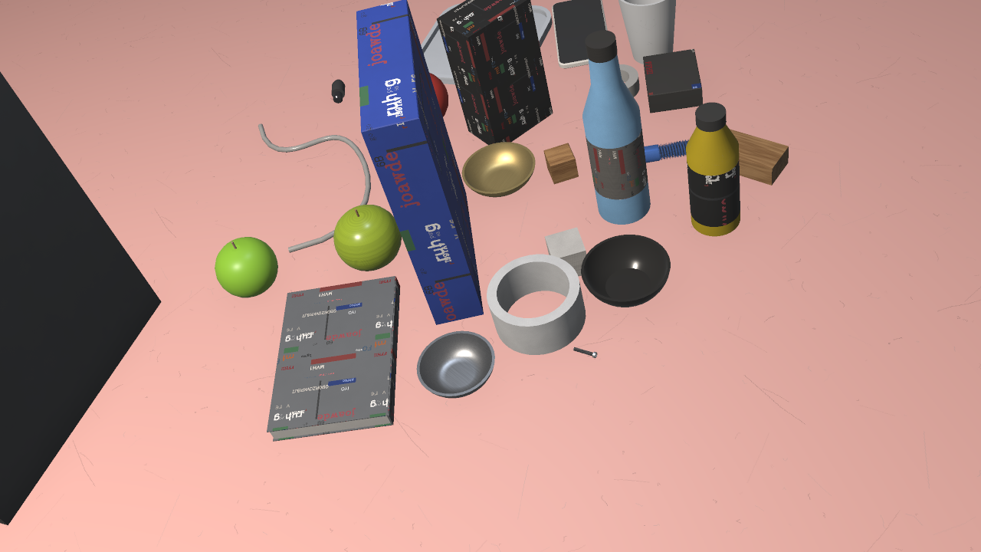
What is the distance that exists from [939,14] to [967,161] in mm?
269

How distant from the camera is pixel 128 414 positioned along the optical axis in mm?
1078

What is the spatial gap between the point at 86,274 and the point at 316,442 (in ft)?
1.045

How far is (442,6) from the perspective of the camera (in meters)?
1.486

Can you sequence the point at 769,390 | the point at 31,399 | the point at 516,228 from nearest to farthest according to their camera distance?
the point at 769,390
the point at 31,399
the point at 516,228

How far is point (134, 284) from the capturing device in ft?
3.735

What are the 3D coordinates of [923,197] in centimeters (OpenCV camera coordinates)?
(46.1, -8.4, 105.3)

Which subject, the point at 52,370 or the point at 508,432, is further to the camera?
the point at 52,370

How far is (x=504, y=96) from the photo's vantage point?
119.8 centimetres

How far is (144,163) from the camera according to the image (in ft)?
4.516

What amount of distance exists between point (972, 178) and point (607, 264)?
401 millimetres

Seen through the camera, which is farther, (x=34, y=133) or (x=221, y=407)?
(x=221, y=407)

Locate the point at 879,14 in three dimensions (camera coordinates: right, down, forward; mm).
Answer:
(499, -335, 1267)

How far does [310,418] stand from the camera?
3.284ft

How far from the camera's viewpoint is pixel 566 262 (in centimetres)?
103.0

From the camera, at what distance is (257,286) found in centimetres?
112.5

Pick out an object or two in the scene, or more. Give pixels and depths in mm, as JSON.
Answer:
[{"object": "bowl", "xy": [456, 364], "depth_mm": 1027}, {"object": "plug", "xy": [338, 90], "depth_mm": 1372}]

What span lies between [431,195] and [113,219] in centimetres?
57.9
